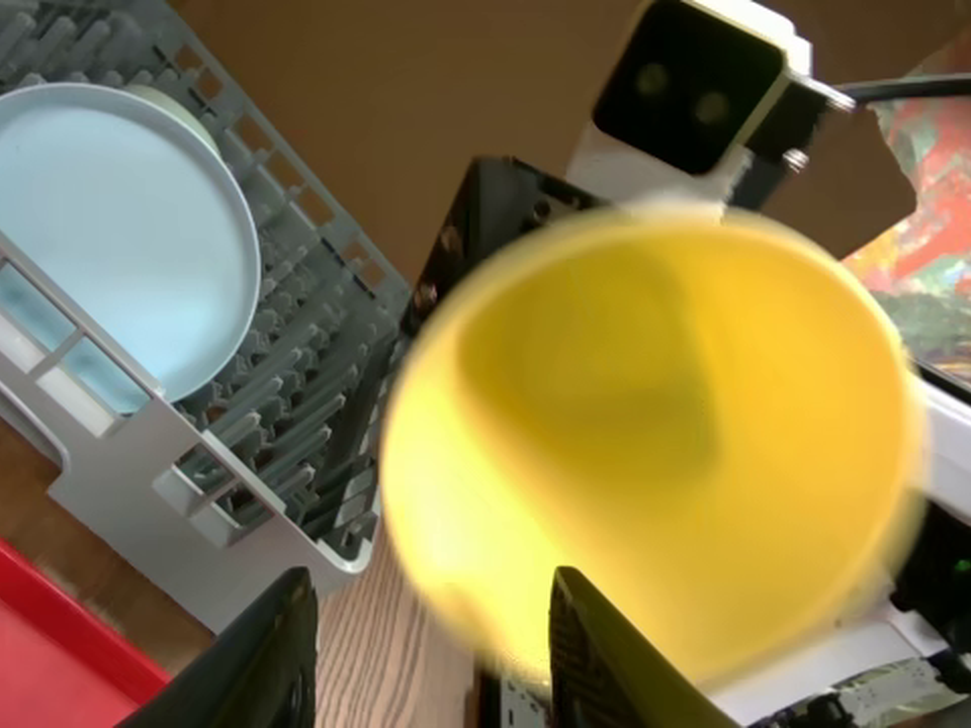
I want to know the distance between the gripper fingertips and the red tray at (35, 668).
31.9 cm
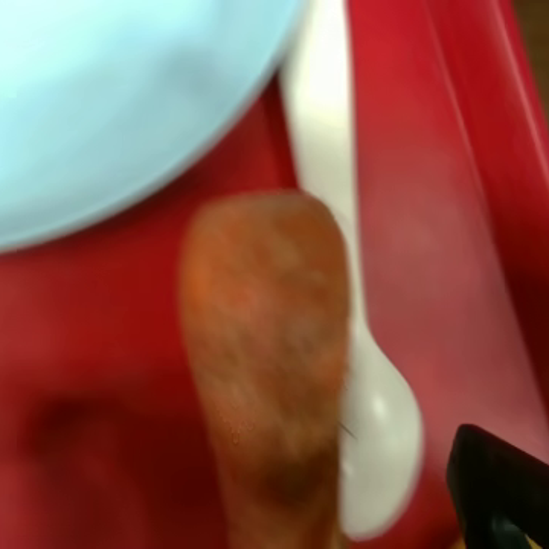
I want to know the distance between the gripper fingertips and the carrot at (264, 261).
3.8 cm
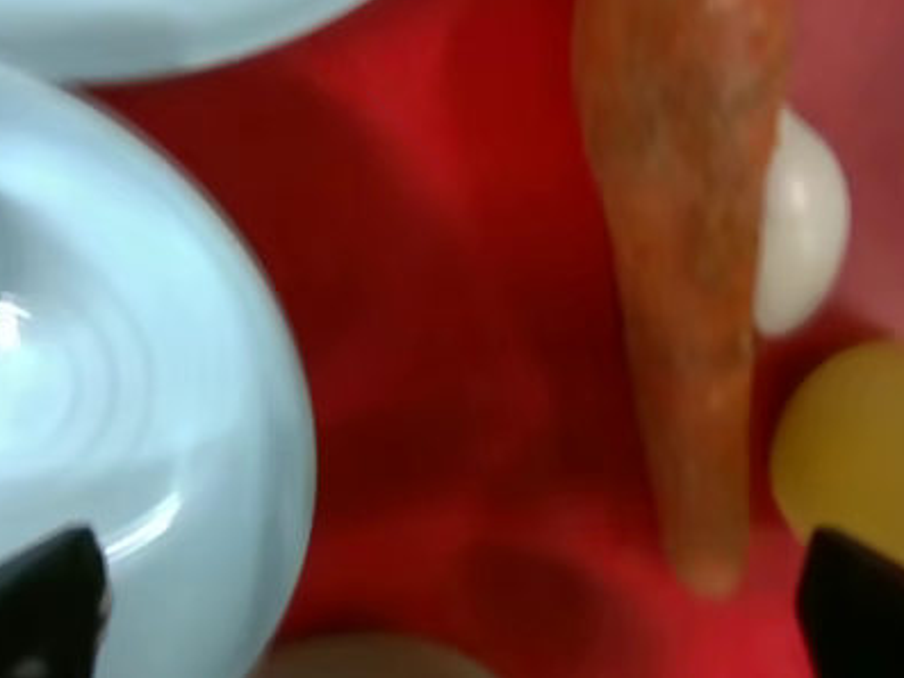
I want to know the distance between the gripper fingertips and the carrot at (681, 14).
9.0 cm
